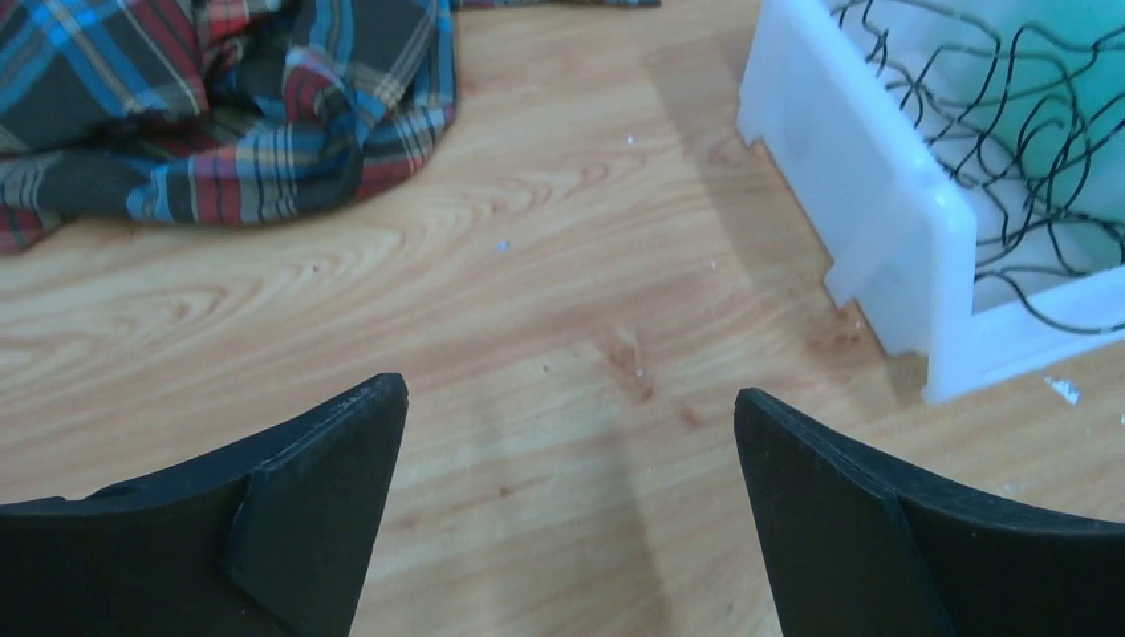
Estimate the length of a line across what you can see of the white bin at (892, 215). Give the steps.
Physical span ≈ 16.0 cm
Opposite edges: (750, 54), (1027, 370)
Span in the image = √((1027 − 750)² + (370 − 54)²) = 420 px
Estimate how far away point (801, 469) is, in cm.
10.5
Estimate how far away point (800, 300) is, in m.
0.239
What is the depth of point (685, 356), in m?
0.232
